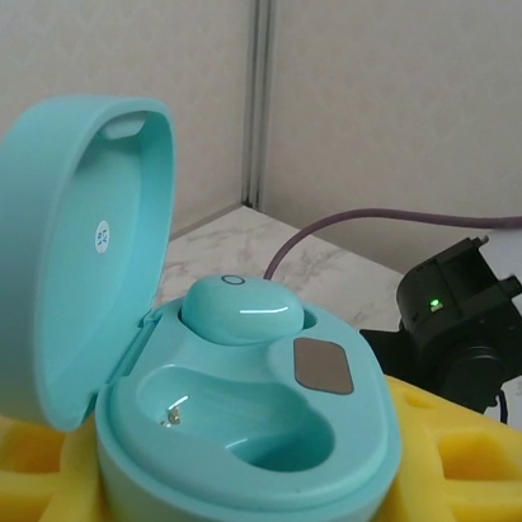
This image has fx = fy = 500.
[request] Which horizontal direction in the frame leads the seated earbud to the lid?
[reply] Left
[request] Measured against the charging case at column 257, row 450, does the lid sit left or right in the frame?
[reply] Left
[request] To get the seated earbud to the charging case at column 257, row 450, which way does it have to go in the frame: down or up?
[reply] Down
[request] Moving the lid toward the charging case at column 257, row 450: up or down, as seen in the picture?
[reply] Down
